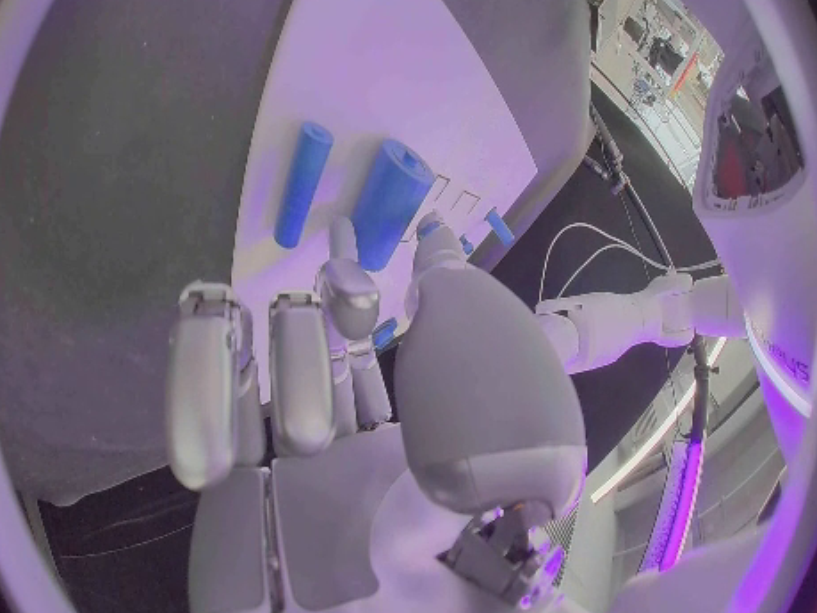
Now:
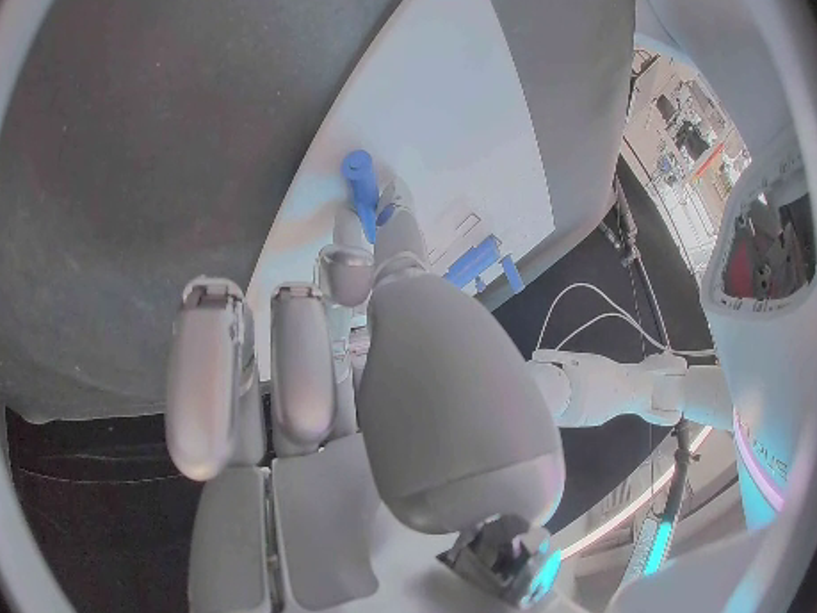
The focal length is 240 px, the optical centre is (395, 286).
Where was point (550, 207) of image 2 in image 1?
[529, 152]
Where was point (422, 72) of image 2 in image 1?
[351, 48]
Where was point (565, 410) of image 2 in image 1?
[576, 356]
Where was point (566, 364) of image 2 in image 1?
[571, 310]
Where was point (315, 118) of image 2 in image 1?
[254, 129]
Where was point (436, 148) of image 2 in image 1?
[387, 121]
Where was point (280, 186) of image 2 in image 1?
[236, 205]
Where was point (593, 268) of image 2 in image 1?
[584, 204]
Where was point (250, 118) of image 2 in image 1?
[191, 150]
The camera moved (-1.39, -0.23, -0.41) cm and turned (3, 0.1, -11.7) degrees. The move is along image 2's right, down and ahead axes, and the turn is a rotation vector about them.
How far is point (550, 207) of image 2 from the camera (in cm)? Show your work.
Match in image 1: (529, 152)
Lens distortion: too large to triangulate
Estimated depth ≈ 26.4 cm
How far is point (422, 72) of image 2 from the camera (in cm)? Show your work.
Match in image 1: (351, 48)
Lens distortion: too large to triangulate
Estimated depth ≈ 8.7 cm
